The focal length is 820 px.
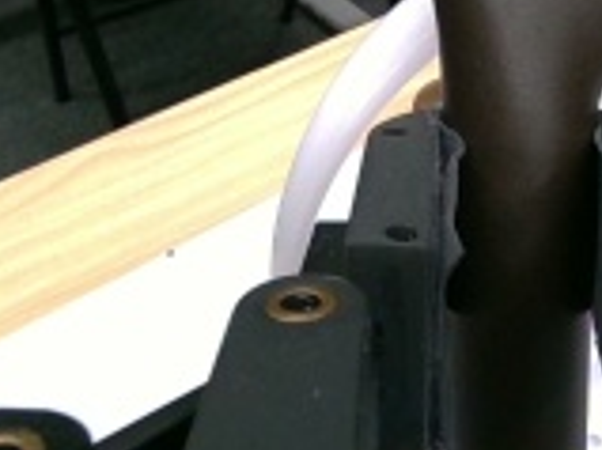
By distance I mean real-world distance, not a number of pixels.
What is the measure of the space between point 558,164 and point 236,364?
0.048 m

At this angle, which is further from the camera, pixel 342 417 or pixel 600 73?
pixel 600 73

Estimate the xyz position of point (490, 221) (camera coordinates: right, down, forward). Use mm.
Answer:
(23, 0, 97)

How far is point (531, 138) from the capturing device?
0.094 metres

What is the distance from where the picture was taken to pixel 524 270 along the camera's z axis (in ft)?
0.316

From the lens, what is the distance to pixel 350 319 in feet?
0.239

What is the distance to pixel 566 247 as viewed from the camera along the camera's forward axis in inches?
3.79

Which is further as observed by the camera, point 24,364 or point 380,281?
point 24,364

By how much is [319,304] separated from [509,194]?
3.2cm

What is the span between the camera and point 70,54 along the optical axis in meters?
1.598

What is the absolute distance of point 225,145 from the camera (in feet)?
1.165

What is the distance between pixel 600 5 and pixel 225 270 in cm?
19.7

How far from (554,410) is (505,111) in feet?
0.122

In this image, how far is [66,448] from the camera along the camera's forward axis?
0.219 ft

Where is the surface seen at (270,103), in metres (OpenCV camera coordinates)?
(-0.012, -0.054, 0.374)

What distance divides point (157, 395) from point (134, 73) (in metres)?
1.356

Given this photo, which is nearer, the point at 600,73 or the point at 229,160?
the point at 600,73

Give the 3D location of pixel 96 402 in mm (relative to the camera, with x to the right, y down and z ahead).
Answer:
(-55, 49, 245)

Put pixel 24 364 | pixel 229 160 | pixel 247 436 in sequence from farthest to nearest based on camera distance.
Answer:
1. pixel 229 160
2. pixel 24 364
3. pixel 247 436

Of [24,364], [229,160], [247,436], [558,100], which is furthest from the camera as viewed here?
[229,160]

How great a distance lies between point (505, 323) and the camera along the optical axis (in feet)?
0.320

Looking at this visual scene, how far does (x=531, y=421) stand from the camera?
0.099 meters

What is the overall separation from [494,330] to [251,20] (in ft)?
5.169
